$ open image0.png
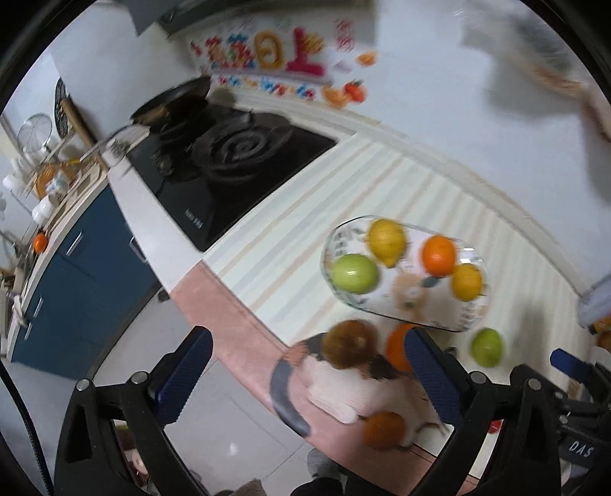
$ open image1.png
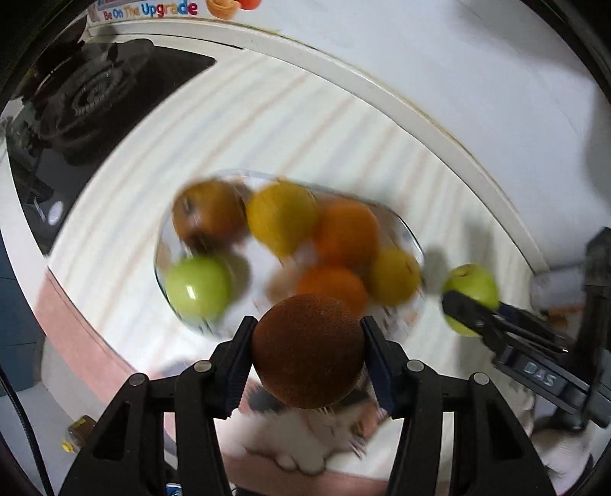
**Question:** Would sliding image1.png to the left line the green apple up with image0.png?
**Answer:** no

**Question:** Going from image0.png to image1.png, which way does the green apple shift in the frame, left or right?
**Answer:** left

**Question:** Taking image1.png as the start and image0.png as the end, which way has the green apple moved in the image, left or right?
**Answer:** right

